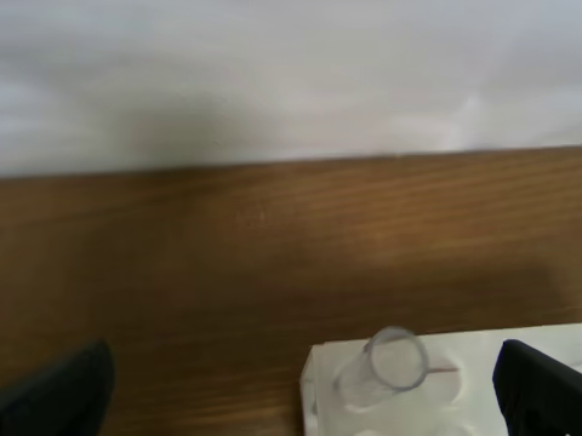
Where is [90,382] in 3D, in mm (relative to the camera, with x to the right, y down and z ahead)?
(-45, 37, 89)

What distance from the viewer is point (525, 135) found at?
0.30 m

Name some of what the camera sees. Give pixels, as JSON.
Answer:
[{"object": "corner tube", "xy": [393, 365]}]

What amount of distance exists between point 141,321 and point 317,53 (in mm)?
186

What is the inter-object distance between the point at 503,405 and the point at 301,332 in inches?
6.05

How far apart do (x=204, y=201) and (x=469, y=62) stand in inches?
7.61

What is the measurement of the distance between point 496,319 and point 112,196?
0.885 ft

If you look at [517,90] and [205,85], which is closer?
[205,85]

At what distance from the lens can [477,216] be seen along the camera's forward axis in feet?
0.92

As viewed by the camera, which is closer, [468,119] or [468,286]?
[468,286]

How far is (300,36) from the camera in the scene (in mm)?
207

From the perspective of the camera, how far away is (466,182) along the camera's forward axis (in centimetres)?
29.6

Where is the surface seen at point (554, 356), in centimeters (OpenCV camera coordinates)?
(10.1, 5.3, 14.6)

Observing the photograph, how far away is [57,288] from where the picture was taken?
0.24 meters

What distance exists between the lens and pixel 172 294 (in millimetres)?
245

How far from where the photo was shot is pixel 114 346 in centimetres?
22.9

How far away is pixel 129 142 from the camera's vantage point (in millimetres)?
267

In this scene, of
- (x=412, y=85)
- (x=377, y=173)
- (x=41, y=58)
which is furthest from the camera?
(x=377, y=173)
